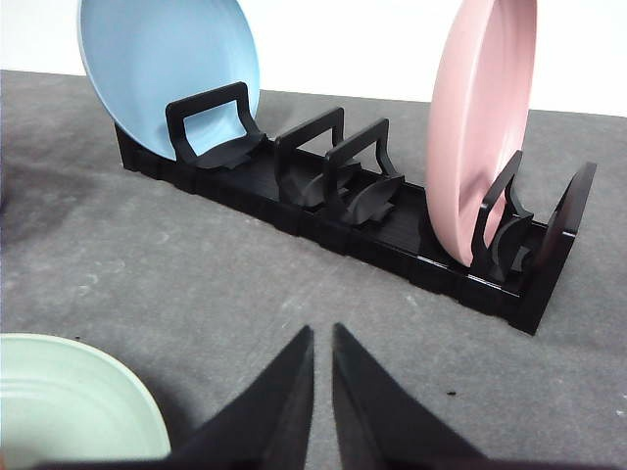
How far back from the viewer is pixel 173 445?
216 mm

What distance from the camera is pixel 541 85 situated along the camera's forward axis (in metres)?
0.65

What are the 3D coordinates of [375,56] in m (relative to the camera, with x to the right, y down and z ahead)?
(0.080, -0.266, 0.666)

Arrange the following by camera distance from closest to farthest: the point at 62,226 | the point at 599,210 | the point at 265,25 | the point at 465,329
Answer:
1. the point at 465,329
2. the point at 62,226
3. the point at 599,210
4. the point at 265,25

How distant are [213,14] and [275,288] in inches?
12.38

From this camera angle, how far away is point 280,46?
669mm

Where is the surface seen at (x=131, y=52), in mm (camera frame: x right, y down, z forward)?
(-171, -163, 400)

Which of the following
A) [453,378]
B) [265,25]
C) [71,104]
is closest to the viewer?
[453,378]

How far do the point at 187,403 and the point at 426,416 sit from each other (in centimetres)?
18.8

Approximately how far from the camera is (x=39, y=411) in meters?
0.21

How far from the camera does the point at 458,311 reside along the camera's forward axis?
30.3 cm

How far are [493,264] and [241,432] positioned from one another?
261mm

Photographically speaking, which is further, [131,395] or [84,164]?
[84,164]

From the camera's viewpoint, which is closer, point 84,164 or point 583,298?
point 583,298

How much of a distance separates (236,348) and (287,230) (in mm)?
127

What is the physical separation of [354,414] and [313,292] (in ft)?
0.75

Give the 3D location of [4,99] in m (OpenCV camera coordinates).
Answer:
(-0.429, -0.182, 0.598)

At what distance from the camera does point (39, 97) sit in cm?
61.0

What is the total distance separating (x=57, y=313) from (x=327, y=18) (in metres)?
0.54

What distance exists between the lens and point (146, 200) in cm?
40.1

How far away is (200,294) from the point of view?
303 mm

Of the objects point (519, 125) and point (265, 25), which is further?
point (265, 25)

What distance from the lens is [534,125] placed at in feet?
2.02
